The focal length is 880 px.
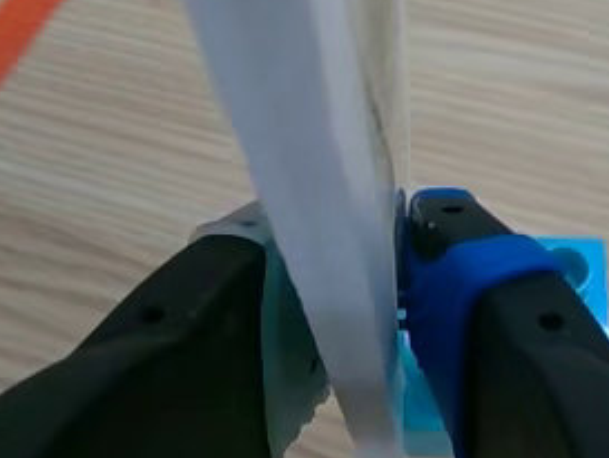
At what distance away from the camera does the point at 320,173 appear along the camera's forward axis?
73mm

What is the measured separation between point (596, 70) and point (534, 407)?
0.18 metres

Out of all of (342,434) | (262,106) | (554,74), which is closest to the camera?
(262,106)

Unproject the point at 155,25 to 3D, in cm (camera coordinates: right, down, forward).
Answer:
(-4.4, -6.2, 27.5)

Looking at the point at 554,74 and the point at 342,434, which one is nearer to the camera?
the point at 342,434

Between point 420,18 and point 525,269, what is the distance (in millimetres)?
174

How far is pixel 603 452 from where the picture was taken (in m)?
0.07

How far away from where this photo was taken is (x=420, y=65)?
0.813ft

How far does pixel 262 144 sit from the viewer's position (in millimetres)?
71

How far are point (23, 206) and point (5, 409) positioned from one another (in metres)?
0.18

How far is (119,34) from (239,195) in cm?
7.4

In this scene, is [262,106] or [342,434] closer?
[262,106]

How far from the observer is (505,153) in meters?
0.23

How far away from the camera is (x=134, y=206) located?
244mm

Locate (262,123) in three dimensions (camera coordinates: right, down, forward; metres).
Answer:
(-0.003, -0.008, 0.069)

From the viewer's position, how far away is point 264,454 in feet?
0.37

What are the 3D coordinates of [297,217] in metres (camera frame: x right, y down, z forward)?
(0.000, -0.001, 0.079)

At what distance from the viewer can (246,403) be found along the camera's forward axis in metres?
0.10

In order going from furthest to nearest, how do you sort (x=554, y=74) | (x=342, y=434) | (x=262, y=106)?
(x=554, y=74) > (x=342, y=434) > (x=262, y=106)

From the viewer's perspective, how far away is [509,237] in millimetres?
102

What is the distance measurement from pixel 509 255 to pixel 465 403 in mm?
18

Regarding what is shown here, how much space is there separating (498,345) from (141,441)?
3.6 cm
